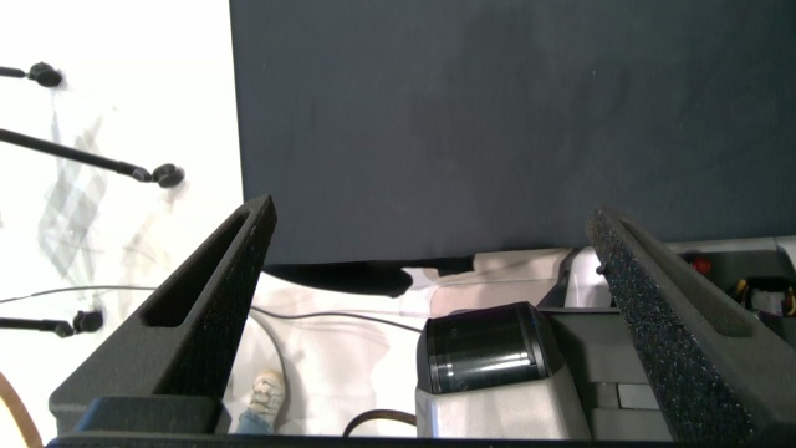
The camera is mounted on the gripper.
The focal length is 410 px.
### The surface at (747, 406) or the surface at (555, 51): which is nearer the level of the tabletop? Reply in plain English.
The surface at (555, 51) is lower.

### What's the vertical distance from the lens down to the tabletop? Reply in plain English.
The camera is at 37cm.

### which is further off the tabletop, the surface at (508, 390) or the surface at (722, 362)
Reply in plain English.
It's the surface at (722, 362).

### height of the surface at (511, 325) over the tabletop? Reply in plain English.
It's 13cm up.

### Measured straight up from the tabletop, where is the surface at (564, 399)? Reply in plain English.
Its height is 13cm.

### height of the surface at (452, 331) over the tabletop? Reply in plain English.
It's 13cm up.

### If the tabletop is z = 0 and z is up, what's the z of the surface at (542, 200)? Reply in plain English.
Its height is 0cm.

